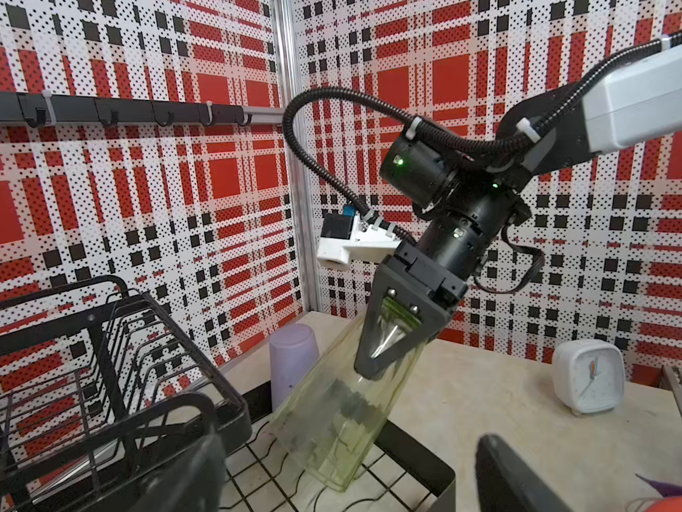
Q1. Which way is the lilac tumbler, left or right of the gripper jaws?
A1. The side of the gripper that the lilac tumbler is on is the left.

Q2. Distance from the jaw tips to the lilac tumbler along the approach axis (mm)?
A2. Looking down the gripper's axis, the fingertips are behind the lilac tumbler by 290 millimeters.

